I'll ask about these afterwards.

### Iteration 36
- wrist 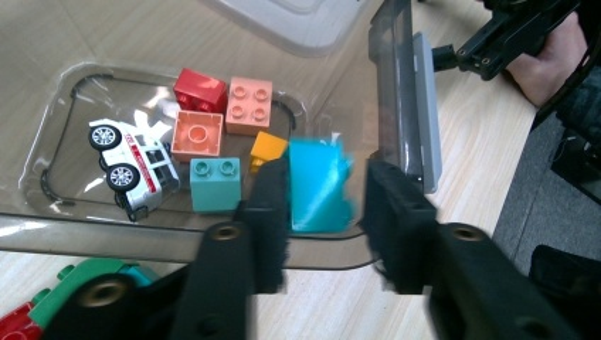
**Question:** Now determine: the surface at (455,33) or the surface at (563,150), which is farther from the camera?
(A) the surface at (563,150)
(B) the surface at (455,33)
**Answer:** A

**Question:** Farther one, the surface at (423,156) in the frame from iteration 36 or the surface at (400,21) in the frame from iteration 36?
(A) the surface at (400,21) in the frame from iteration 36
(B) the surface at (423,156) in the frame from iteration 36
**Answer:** A

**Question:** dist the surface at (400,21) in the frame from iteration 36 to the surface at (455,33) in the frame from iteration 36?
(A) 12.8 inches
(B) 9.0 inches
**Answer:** B


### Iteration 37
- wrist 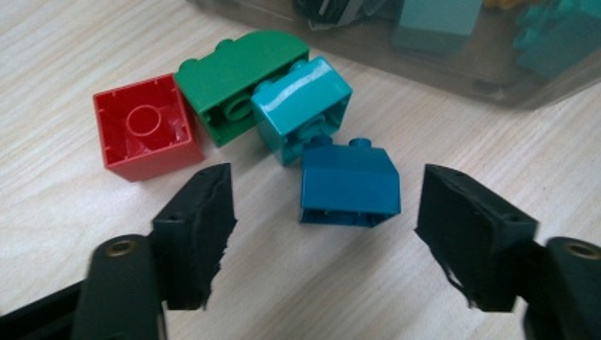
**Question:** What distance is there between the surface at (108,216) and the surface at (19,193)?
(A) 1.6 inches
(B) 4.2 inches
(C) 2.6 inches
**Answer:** A

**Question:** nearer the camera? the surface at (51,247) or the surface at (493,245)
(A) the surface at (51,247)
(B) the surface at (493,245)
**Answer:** B

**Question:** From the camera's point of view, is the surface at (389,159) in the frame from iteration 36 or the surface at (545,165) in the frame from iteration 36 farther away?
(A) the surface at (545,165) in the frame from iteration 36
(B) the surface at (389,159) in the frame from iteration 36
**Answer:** A

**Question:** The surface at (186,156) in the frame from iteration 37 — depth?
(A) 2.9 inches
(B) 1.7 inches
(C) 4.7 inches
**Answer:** C

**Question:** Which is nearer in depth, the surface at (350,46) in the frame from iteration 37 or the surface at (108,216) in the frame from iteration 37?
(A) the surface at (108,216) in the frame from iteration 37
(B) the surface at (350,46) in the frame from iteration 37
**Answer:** A

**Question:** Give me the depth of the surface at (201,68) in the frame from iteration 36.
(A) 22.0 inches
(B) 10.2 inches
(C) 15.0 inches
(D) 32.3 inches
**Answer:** B

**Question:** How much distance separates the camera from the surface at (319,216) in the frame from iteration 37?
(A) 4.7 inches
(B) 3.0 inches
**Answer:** A

